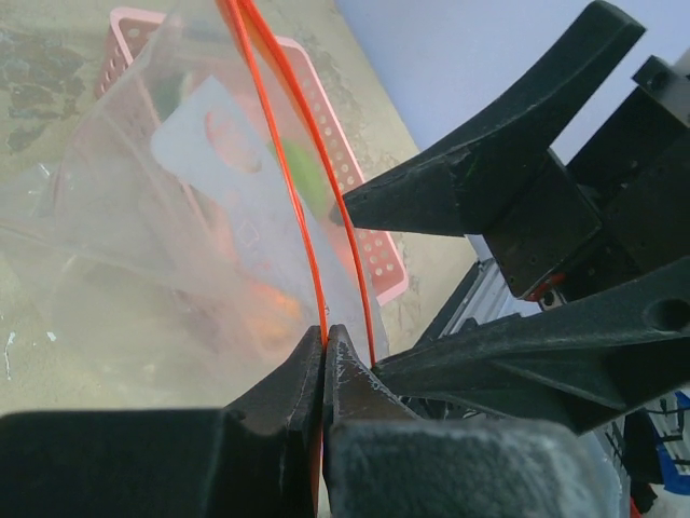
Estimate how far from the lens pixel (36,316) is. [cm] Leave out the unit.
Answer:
28.0
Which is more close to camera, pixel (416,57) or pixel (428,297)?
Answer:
pixel (428,297)
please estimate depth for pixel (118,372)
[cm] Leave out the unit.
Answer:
30.4
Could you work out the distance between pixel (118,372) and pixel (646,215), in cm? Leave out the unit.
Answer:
33.0
